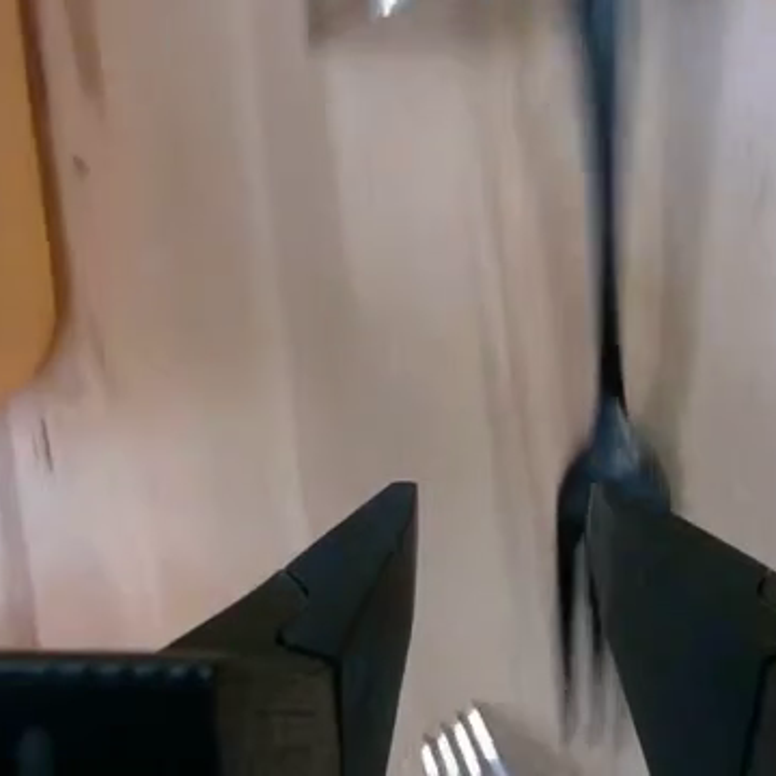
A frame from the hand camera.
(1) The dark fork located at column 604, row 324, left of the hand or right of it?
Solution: right
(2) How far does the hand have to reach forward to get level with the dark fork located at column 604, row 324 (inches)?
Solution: 1.8
